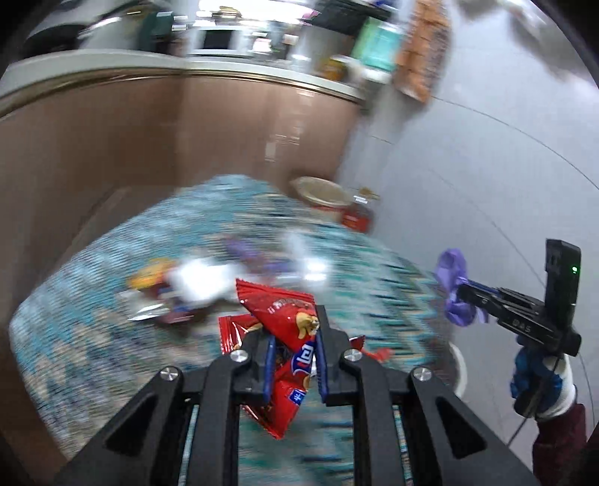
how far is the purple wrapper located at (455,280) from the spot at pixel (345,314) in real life 152 mm
